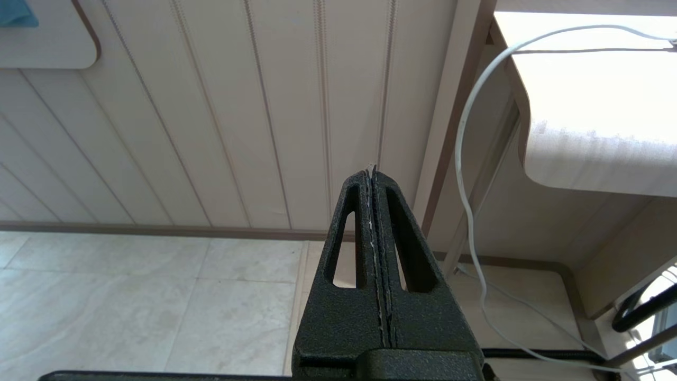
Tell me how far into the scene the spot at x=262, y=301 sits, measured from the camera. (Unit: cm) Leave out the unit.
90
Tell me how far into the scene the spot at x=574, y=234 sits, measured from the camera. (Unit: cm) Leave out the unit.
88
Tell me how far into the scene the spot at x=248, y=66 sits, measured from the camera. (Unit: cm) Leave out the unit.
65
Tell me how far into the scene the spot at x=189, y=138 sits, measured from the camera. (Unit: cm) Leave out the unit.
77
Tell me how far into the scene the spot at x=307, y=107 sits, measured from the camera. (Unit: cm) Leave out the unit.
71
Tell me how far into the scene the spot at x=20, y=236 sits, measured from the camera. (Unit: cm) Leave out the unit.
106
